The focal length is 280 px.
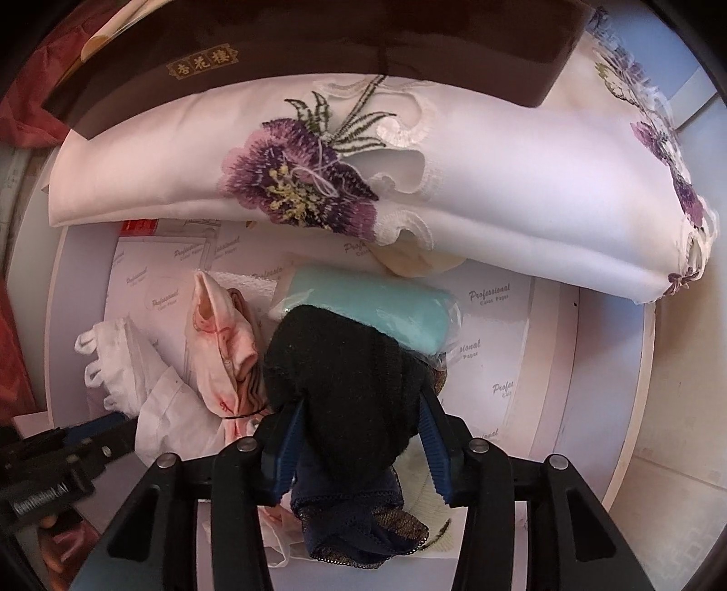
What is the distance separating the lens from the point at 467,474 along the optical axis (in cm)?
7.1

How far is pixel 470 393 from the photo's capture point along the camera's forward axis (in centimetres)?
20.5

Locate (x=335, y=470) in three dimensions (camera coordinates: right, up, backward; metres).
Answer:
(-0.011, -0.067, -0.109)

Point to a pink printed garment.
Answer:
[222, 336]

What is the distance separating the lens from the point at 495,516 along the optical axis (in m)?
0.05

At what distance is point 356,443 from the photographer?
4.56 inches

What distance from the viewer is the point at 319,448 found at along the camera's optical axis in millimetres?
112

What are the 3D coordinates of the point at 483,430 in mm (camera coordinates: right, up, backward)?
(100, -92, -200)

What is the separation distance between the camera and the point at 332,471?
10.9 cm

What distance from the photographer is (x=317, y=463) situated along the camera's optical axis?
0.11 m

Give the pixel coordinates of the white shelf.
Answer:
(586, 364)

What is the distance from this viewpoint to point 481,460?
0.235ft

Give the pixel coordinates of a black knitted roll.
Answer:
[345, 376]
